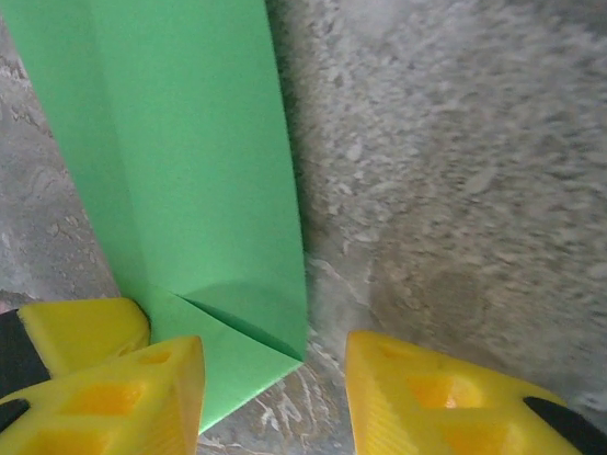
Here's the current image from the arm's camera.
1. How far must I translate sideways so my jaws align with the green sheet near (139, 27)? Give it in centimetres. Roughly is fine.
3 cm left
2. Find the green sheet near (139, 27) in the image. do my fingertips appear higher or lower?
Lower
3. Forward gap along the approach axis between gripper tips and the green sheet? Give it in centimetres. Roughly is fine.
4 cm
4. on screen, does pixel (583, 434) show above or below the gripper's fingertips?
Below
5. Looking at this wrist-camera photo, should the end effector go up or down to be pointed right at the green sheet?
Up
